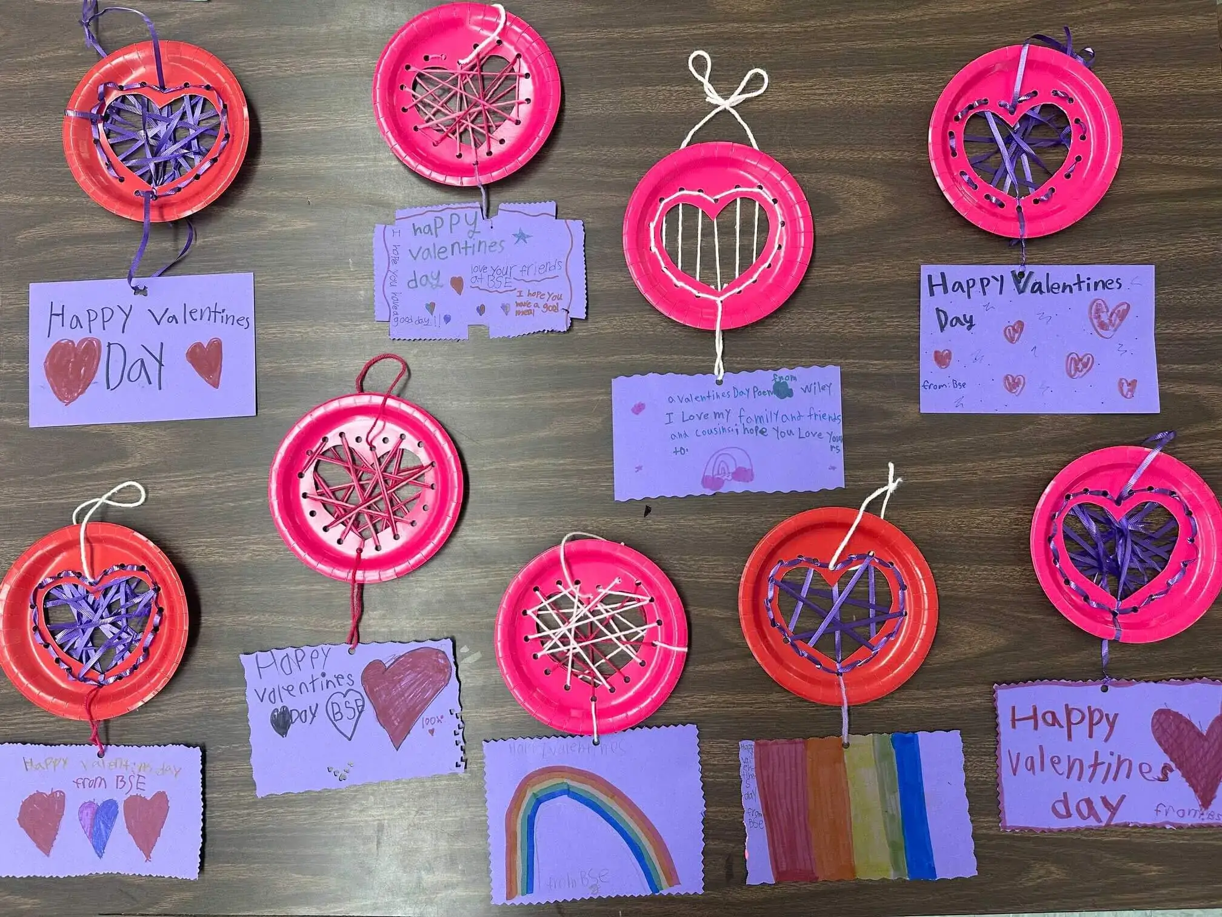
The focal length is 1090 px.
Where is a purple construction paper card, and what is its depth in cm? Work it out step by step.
Location: (1038, 340)
Opposite edges: (921, 338), (1153, 340)
Span in the image = √((1153 - 921)² + (340 - 338)²) = 232 px
Real span ≈ 21.5 cm
Depth = focal length × real span / span in the image = 1090 × 21.5 / 232 = 101.0 cm
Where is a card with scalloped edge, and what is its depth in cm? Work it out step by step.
Location: (352, 715)
Opposite edges: (252, 723), (457, 706)
Span in the image = √((457 - 252)² + (723 - 706)²) = 206 px
Real span ≈ 18.9 cm
Depth = focal length × real span / span in the image = 1090 × 18.9 / 206 = 100.0 cm
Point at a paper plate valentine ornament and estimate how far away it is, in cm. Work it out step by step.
Location: (719, 226)
Opposite edges: (709, 57), (719, 380)
Span in the image = √((719 - 709)² + (380 - 57)²) = 323 px
Real span ≈ 29.9 cm
Depth = focal length × real span / span in the image = 1090 × 29.9 / 323 = 100.9 cm
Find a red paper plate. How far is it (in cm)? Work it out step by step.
Location: (809, 577)
Opposite edges: (745, 567), (929, 646)
Span in the image = √((929 - 745)² + (646 - 567)²) = 200 px
Real span ≈ 18.3 cm
Depth = focal length × real span / span in the image = 1090 × 18.3 / 200 = 99.7 cm
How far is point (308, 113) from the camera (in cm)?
102.8
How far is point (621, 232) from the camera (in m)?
1.012
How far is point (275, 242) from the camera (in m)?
1.023
